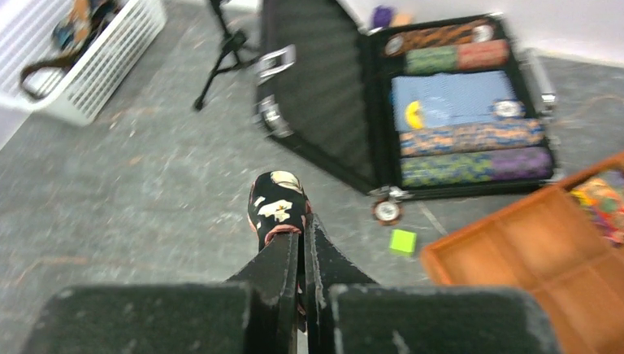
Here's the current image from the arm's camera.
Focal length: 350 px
What depth does the camera see the point at (145, 89) at? Tell me briefly.

I'd estimate 63.7 centimeters.

What depth does the camera see the point at (518, 157) at? Tell me briefly.

I'd estimate 43.4 centimeters.

What depth does the camera see the point at (578, 9) at? Tell me briefly.

I'd estimate 50.6 centimeters.

What depth does the camera see the point at (594, 324) at? Tell me briefly.

I'd estimate 37.9 centimeters.

What depth does the camera see the point at (534, 124) at? Tell me briefly.

I'd estimate 45.2 centimeters.

